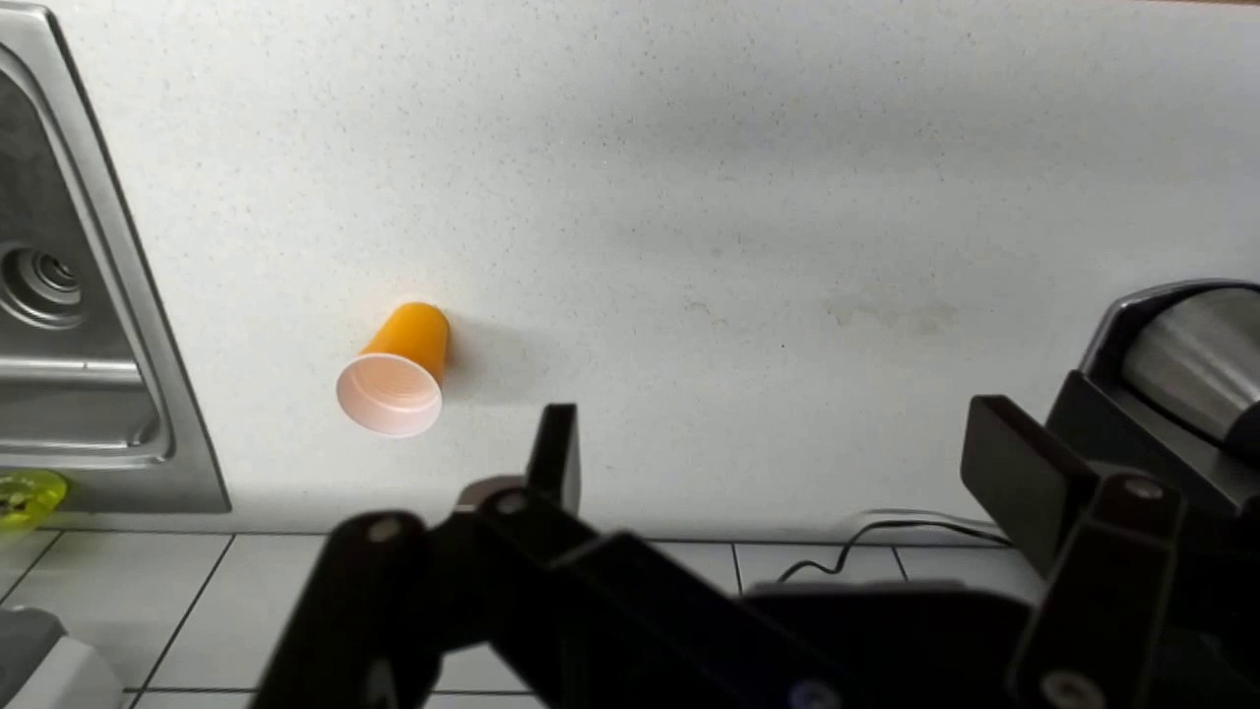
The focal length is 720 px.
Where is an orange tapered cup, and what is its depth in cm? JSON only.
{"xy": [391, 377], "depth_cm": 66.0}
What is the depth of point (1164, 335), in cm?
69.3
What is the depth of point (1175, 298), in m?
0.703
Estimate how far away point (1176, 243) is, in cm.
68.1
